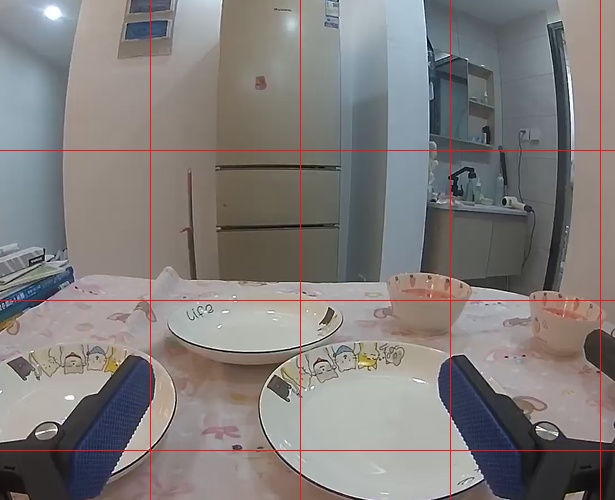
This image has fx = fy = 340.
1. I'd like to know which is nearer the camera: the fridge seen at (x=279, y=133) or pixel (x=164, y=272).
pixel (x=164, y=272)
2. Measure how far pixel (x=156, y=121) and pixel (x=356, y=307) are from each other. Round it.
5 feet
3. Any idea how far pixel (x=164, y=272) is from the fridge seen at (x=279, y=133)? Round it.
3 feet
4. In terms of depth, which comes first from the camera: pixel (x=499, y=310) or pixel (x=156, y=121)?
pixel (x=499, y=310)
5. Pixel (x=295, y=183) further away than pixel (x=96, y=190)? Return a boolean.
false
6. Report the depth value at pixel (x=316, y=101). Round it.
4 feet
